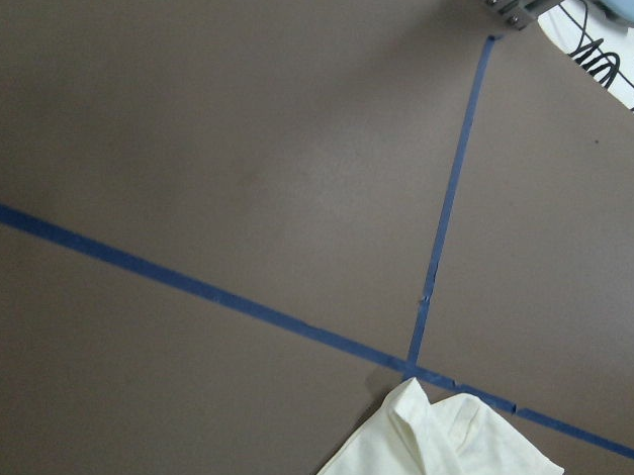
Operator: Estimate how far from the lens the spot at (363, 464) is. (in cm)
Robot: The spot at (363, 464) sits about 33.6 cm away.
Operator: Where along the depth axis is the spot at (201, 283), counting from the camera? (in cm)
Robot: 30.3 cm, roughly.
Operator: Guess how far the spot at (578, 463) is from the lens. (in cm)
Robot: Roughly 44.7 cm from the viewpoint.
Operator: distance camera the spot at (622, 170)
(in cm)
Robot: It's about 55.5 cm away.
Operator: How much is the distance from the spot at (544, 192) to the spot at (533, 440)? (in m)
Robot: Around 0.240 m, point to point.
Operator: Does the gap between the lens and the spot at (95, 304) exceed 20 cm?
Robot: Yes
